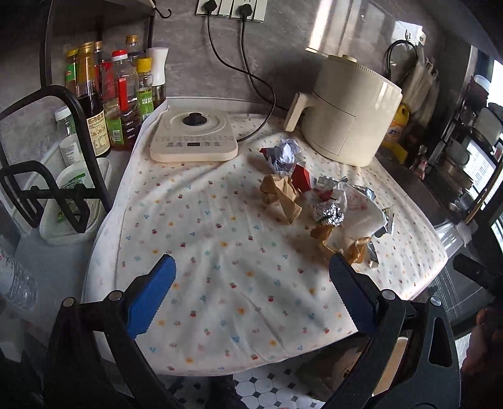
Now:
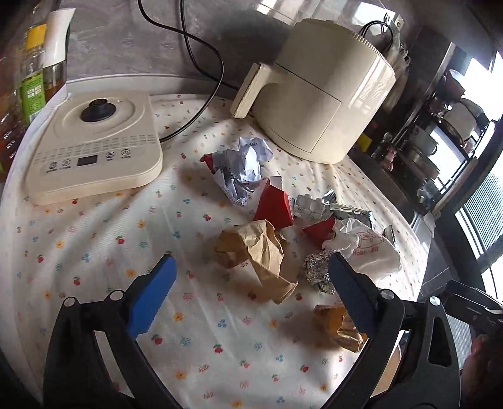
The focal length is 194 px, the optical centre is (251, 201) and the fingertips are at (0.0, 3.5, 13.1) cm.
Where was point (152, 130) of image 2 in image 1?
[231, 133]
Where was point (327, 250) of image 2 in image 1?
[327, 202]
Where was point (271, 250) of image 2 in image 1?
[288, 187]
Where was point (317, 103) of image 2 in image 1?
[339, 119]
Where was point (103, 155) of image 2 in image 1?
[203, 143]
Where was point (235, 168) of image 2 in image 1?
[277, 155]
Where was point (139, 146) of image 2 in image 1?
[224, 141]
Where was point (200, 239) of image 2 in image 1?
[254, 189]
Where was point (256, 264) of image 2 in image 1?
[279, 192]
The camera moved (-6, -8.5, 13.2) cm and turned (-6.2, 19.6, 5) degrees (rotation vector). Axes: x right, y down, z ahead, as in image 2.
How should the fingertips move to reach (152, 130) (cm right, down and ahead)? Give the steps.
Match in image 1: (231, 133)
Lens distortion: too large to triangulate
Estimated depth ≈ 20.3 cm
Right of the camera ≈ -12.1 cm
Down from the camera ≈ -8.7 cm
Offset = (right, down, depth) - fingertips = (-12.1, -8.7, 20.3) - (0.0, 3.5, 13.1) = (-12.1, -12.2, 7.2) cm
Is that point where the fingertips would close? no
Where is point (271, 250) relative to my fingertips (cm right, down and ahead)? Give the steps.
Match in image 1: (288, 187)
Lens distortion: small
Corrected for the turn = (288, 187) rotated by (6.2, -19.6, -5) degrees = (219, 165)
Disparity in y = 165 - 250 = -85 px
Pixels from centre = 165 - 201 = -36 px
Depth = (focal length × move down - pixels from centre × move ahead) / disparity = (194 × (-8.5) - (-36) × 13.2) / (-85) = (-1649 - (-475.2)) / (-85) = -1173.8 / (-85) = 13.8 cm
Right of the camera = (x - centre x) × depth / focal length = (271 - 251) × 13.8 / 194 = 1.4 cm
Down from the camera = (y - centre y) × depth / focal length = (250 - 201) × 13.8 / 194 = 3.5 cm
Offset = (right, down, depth) - fingertips = (1.4, 3.5, 13.8) - (0.0, 3.5, 13.1) = (1.4, 0.0, 0.7) cm
Is that point where the fingertips would close? maybe
